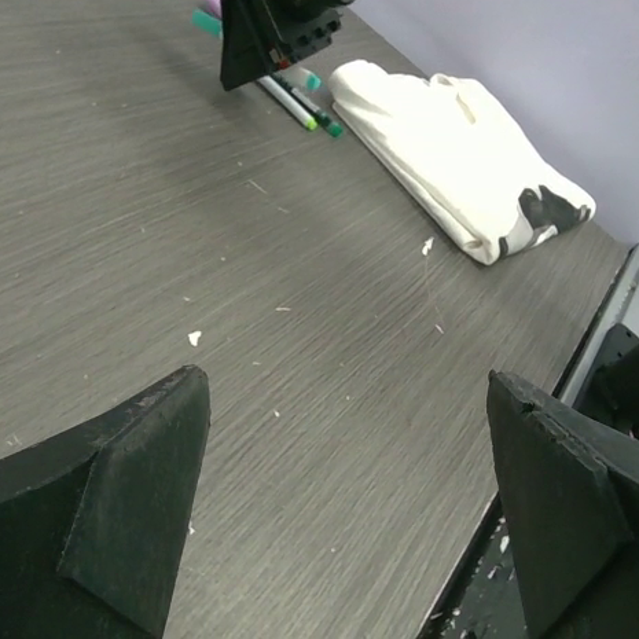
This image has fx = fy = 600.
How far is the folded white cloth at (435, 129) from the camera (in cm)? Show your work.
True size ≈ 24.4 cm
Edges: (369, 62), (543, 241)
Apparent size = sqrt((543 - 369)^2 + (241 - 62)^2) = 250 px
Distance = focal length * true size / apparent size = 600 * 24.4 / 250 = 58.6 cm
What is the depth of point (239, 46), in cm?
44.9
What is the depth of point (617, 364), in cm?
46.6
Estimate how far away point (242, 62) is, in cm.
45.9
